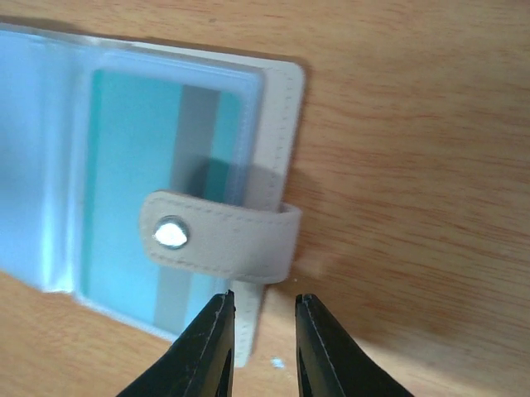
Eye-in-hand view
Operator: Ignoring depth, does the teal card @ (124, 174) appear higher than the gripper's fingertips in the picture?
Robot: yes
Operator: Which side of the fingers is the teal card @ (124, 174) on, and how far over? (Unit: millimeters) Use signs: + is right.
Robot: -48
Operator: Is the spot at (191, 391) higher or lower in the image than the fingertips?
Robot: lower
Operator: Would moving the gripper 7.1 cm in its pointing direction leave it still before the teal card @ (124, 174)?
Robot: no
